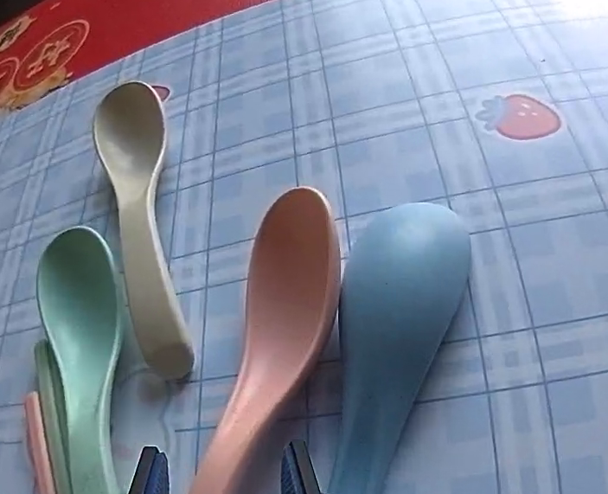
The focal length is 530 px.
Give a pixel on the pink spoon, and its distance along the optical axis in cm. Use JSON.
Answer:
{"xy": [257, 387], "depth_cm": 14.0}

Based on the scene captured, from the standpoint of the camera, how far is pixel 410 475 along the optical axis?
5.00 inches

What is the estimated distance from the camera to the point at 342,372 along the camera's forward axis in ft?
0.49

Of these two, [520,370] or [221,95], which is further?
[221,95]

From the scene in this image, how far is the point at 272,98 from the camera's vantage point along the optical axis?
227 millimetres

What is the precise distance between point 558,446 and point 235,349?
10.0 centimetres

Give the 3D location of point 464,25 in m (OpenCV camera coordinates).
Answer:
(0.073, -0.100, 0.217)

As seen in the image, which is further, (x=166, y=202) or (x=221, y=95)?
(x=221, y=95)

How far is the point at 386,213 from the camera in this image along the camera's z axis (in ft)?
0.52

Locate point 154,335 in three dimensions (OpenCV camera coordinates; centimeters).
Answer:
(-4.7, 2.7, 16.1)

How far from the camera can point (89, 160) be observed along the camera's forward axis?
0.25 metres

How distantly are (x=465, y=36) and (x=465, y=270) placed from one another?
4.81 inches

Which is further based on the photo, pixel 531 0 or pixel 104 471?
pixel 531 0

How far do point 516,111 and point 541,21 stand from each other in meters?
0.06

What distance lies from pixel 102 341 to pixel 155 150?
0.09 meters

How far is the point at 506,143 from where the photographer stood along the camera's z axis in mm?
176

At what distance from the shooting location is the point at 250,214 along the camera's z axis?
0.636ft

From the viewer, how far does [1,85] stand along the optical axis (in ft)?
1.20
